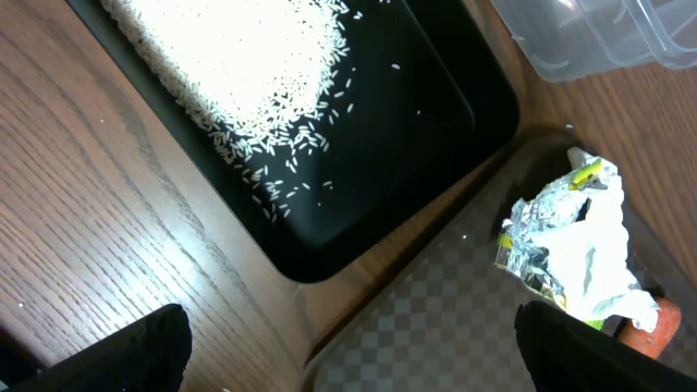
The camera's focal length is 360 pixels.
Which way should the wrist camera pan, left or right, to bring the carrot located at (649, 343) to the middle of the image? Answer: right
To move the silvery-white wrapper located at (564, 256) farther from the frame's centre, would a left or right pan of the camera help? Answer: left
